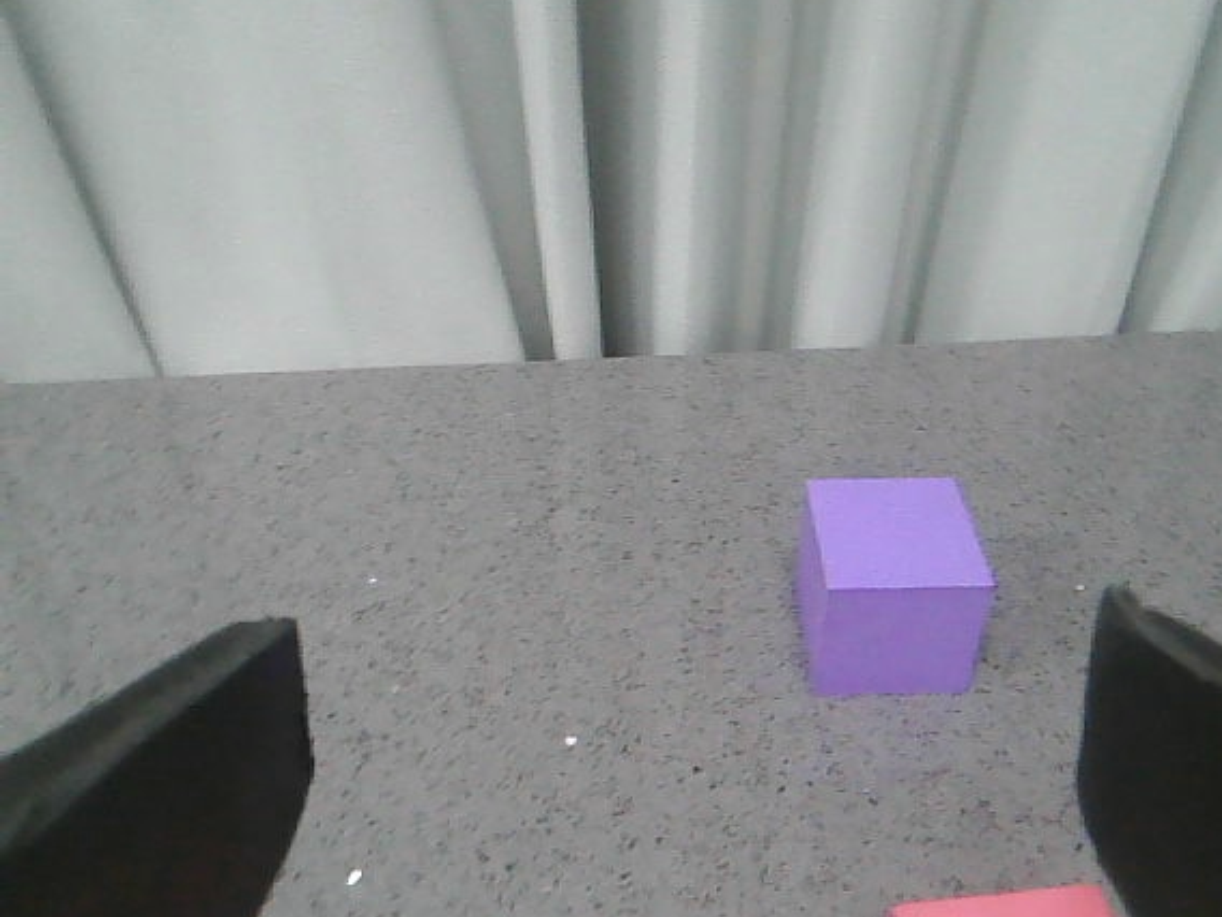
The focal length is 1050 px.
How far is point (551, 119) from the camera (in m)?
0.521
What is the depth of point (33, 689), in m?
0.416
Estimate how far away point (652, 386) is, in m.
0.581
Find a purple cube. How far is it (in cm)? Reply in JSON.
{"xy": [896, 582], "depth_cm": 38.2}
